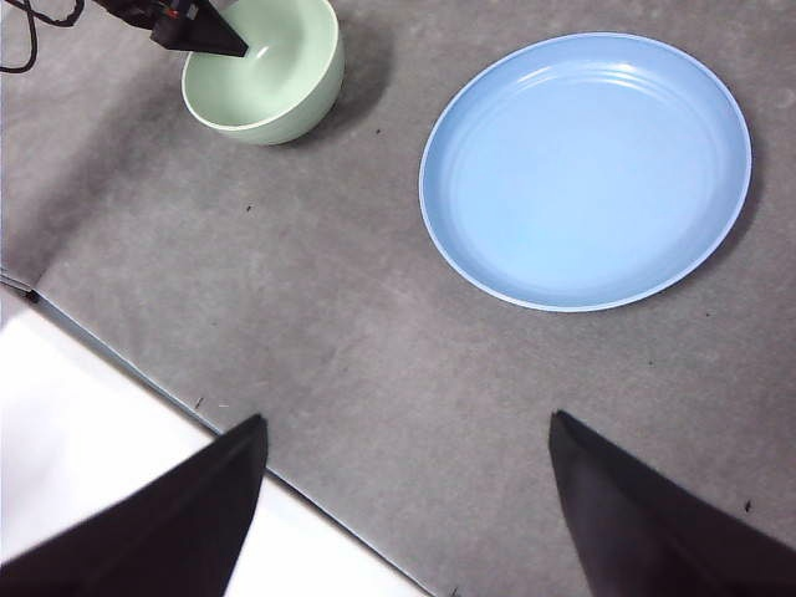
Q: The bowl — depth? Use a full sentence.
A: The scene depth at the bowl is 50.7 centimeters.
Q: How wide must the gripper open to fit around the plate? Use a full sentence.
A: The real-world width of the plate is close to 19.9 centimeters.
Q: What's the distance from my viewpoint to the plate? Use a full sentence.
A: The plate is at a depth of 37.4 centimeters.
